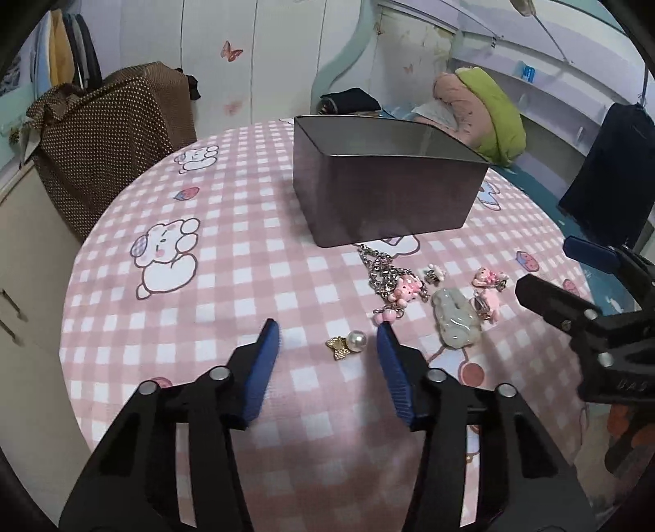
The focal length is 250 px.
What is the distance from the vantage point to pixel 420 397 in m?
0.07

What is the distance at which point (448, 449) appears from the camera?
43 mm

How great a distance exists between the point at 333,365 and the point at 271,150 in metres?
0.27

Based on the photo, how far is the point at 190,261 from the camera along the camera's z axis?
0.509 ft

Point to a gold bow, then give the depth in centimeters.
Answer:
(341,343), 12.5 centimeters

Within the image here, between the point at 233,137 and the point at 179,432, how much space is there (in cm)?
36.6

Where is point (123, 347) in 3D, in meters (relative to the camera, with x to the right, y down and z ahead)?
(-0.119, 0.050, 0.105)

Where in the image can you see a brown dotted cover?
(107, 135)

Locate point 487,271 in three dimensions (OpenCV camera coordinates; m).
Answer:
(0.122, 0.006, 0.164)

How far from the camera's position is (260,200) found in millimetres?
209

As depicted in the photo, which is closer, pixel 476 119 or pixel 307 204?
pixel 307 204

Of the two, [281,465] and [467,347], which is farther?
[467,347]

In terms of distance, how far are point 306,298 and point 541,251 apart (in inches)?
9.87

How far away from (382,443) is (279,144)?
331 mm

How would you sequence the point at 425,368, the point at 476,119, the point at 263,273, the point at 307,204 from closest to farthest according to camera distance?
1. the point at 425,368
2. the point at 263,273
3. the point at 307,204
4. the point at 476,119

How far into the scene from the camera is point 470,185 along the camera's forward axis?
0.558 feet

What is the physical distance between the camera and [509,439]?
0.04m

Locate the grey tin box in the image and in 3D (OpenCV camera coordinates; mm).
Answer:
(389,192), at (40, -45, 155)

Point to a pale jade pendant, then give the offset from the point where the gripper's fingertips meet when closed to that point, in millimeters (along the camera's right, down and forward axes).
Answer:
[455, 319], offset (78, 0, 7)

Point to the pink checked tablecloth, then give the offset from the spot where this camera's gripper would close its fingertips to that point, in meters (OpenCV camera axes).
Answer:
(229, 229), offset (-0.074, -0.060, 0.050)

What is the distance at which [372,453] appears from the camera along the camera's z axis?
0.09m

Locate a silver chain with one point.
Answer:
(381,272)

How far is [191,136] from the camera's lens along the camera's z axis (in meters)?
0.82
